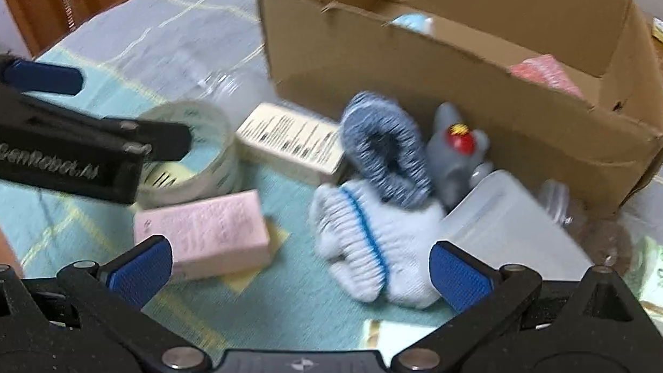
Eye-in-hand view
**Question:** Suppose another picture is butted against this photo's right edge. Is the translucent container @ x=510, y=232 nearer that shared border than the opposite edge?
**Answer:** yes

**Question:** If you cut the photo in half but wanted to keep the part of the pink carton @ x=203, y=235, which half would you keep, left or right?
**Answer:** left

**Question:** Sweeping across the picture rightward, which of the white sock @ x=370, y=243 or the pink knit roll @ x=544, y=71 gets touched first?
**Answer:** the white sock

